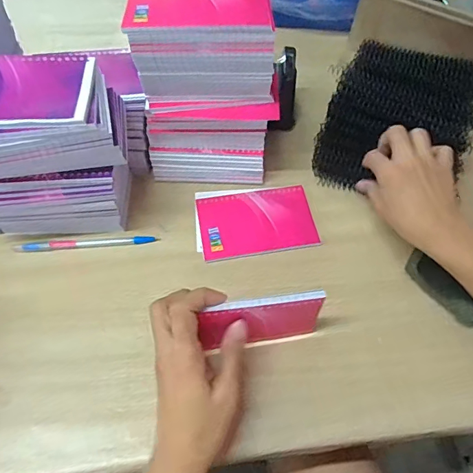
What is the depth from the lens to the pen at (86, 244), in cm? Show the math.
Edges: (15, 248), (157, 238)
Real size across the view: about 15.3 cm
Size in pixels = sqrt((157 - 15)^2 + (248 - 238)^2) = 142 px
Focal length: about 430 px
Depth = focal length * real size / size in pixels = 430 * 15.3 / 142 = 46.3 cm
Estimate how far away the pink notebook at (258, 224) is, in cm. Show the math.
Edges: (198, 230), (311, 213)
Real size across the view: about 12.8 cm
Size in pixels = sqrt((311 - 198)^2 + (230 - 213)^2) = 114 px
Depth = focal length * real size / size in pixels = 430 * 12.8 / 114 = 48.3 cm
